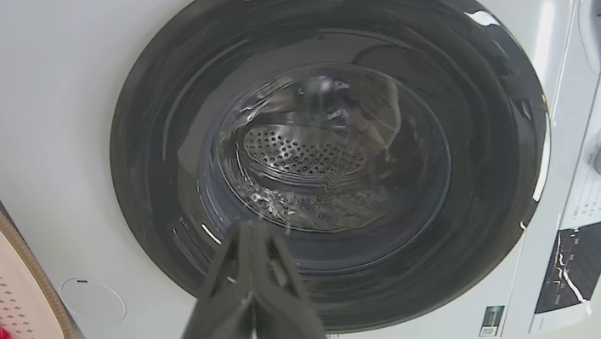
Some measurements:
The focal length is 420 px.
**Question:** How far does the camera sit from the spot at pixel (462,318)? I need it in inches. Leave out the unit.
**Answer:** 27

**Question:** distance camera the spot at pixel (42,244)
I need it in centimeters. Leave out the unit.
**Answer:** 62

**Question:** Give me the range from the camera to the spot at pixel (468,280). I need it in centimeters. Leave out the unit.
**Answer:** 58

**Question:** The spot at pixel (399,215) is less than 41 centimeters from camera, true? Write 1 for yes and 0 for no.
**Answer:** 0

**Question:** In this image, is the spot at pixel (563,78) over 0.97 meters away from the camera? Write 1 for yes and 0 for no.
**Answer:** 0

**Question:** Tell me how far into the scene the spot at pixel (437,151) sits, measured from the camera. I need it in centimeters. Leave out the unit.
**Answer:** 54

